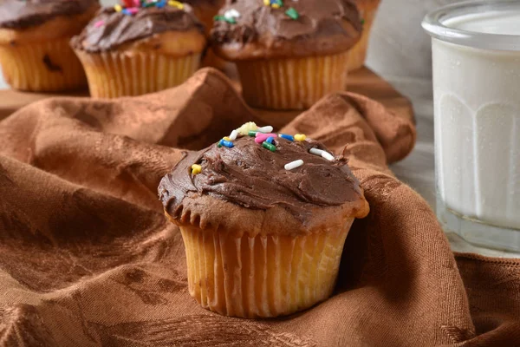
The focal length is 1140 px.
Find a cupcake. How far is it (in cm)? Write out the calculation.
Location: (263, 220)
Edge pixels: (188, 264), (349, 172)
Size in the image = √((349 - 188)² + (264 - 172)²) = 185 px
Real size ≈ 6.5 cm
Depth = focal length · real size / size in the image = 1140 · 6.5 / 185 = 40.1 cm
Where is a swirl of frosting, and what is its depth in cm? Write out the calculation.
Location: (264, 180)
Edge pixels: (164, 178), (358, 183)
Size in the image = √((358 - 164)² + (183 - 178)²) = 194 px
Real size ≈ 6.8 cm
Depth = focal length · real size / size in the image = 1140 · 6.8 / 194 = 40.0 cm
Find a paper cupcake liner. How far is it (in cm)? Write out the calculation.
Location: (262, 271)
Edge pixels: (189, 272), (338, 267)
Size in the image = √((338 - 189)² + (272 - 267)²) = 149 px
Real size ≈ 5.3 cm
Depth = focal length · real size / size in the image = 1140 · 5.3 / 149 = 40.6 cm
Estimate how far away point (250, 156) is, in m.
0.401
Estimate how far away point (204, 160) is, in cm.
41.1
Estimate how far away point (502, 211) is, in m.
0.449
